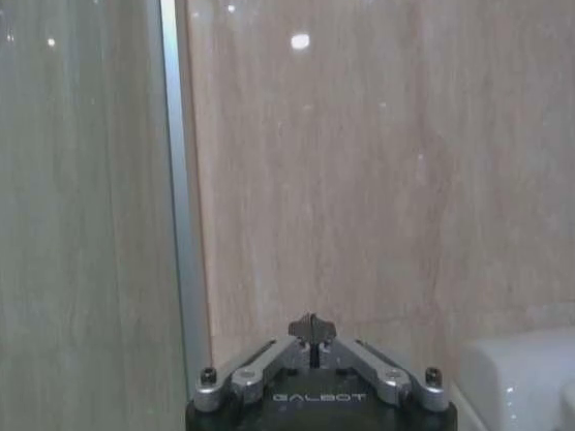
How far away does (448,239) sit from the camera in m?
0.505

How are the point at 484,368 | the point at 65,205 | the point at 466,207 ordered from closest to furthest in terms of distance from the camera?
the point at 484,368
the point at 466,207
the point at 65,205

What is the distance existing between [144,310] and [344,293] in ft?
1.041

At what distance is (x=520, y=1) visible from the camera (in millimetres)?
493

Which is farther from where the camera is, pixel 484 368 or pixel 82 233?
pixel 82 233

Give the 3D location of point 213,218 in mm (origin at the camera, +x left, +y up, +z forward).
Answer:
(121, -5, 554)

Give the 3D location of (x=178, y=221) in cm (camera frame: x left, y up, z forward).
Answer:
(16.9, -0.8, 52.4)

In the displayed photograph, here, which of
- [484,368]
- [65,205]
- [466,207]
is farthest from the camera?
[65,205]

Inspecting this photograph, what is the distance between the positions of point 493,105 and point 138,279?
58.9 centimetres

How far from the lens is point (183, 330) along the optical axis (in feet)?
1.691

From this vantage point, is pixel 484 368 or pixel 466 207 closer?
pixel 484 368

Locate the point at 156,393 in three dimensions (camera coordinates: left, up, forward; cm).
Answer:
(20.4, -20.9, 52.1)

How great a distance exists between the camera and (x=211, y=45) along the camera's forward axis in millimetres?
572

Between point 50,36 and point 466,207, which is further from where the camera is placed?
point 50,36

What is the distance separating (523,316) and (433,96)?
28.8 centimetres

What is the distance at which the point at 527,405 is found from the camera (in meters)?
0.322

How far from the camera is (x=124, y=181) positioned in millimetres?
541

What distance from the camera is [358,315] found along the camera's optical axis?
1.695 feet

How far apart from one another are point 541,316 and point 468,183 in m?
0.187

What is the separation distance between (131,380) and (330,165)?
40.5 cm

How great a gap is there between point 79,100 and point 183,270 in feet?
0.898

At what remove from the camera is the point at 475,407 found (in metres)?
0.395

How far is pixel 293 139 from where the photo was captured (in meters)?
0.541
